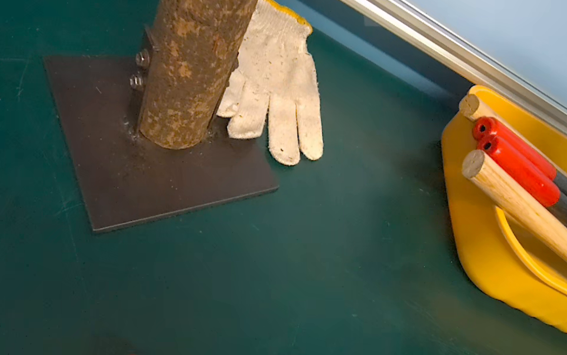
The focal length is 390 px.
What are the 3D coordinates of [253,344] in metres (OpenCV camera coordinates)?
(-0.018, 0.096, 0.252)

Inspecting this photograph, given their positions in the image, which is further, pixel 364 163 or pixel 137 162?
pixel 364 163

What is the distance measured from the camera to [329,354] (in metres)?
0.27

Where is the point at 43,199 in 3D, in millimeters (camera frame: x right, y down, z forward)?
(-143, 11, 243)

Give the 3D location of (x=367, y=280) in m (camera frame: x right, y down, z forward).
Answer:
(0.067, 0.076, 0.315)

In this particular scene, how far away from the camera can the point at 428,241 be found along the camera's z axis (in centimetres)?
37.1

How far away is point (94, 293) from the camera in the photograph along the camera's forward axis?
0.750 feet

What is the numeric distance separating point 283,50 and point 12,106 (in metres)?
0.25

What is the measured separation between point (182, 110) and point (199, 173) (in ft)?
0.16

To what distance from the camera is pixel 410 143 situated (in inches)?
17.45

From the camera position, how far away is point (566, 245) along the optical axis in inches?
12.48

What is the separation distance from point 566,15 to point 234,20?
44.0cm

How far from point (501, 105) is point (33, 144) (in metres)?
0.47

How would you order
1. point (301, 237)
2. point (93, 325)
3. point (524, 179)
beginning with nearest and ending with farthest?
point (93, 325) → point (301, 237) → point (524, 179)

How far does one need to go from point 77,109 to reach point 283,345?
0.21 m

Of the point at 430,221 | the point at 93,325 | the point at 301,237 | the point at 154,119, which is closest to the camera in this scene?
the point at 93,325

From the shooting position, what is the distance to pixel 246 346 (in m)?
0.25

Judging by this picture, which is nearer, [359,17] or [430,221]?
[430,221]

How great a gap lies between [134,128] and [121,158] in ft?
0.09

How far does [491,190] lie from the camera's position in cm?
29.1

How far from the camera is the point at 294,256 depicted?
297mm

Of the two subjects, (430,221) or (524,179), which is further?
(430,221)

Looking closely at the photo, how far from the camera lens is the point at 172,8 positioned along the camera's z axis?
8.54 inches
